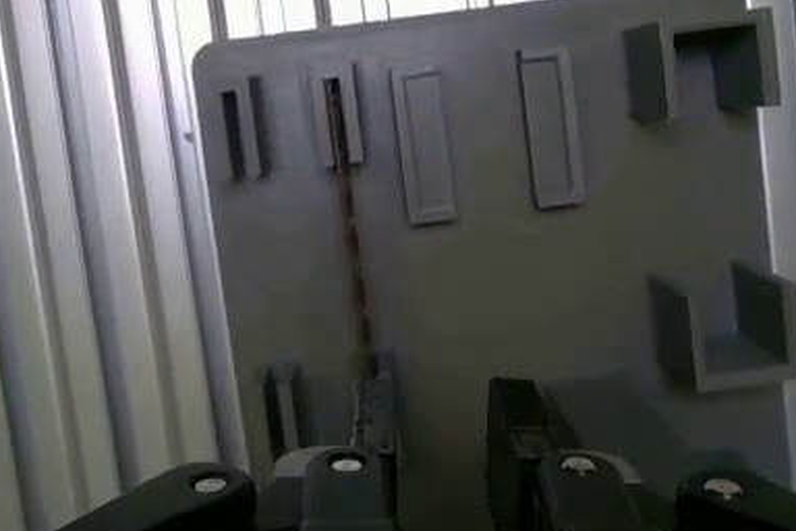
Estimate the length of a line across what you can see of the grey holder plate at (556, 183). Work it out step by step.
Physical span ≈ 20.6 cm
Opposite edges: (228, 323), (767, 253)
Apparent span = √((767 − 228)² + (323 − 253)²) = 544 px
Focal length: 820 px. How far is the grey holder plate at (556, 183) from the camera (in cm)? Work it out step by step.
Depth = focal length × physical span / apparent span = 820 × 20.6 / 544 = 31.1 cm
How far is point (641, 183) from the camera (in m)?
0.31
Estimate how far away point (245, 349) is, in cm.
30.9
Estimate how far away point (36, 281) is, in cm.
31.4
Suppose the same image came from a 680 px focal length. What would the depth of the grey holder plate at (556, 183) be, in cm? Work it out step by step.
Depth = focal length × physical span / apparent span = 680 × 20.6 / 544 = 25.8 cm
